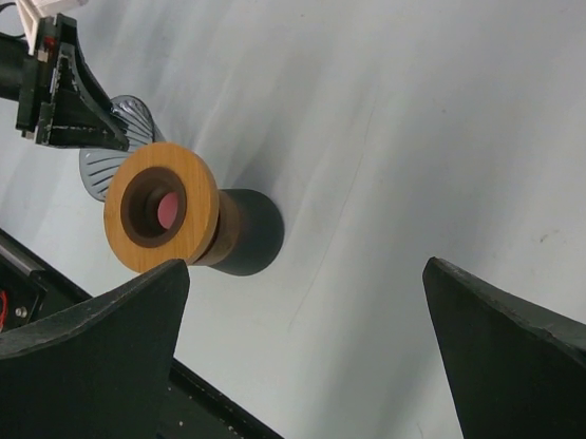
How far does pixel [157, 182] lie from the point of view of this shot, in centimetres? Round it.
Approx. 32 centimetres
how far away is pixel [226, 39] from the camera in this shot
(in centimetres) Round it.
Approx. 48 centimetres
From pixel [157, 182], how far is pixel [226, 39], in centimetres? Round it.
Approx. 24 centimetres
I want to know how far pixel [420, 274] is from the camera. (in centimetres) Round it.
Approx. 36 centimetres
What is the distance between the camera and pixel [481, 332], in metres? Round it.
Approx. 0.10 metres
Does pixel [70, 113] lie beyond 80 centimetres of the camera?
Nope
